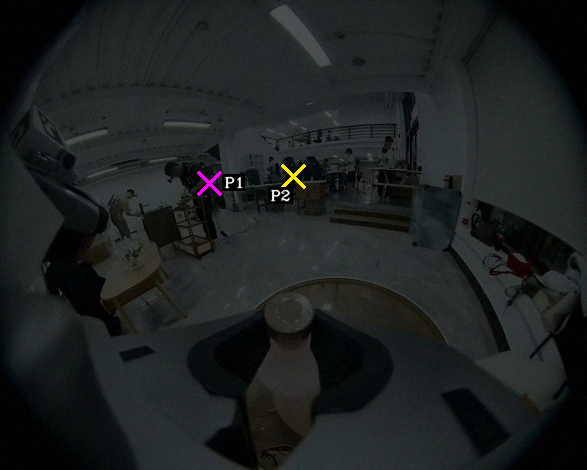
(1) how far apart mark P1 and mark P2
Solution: 2.43 m.
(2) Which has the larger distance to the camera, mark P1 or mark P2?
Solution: Mark P2.
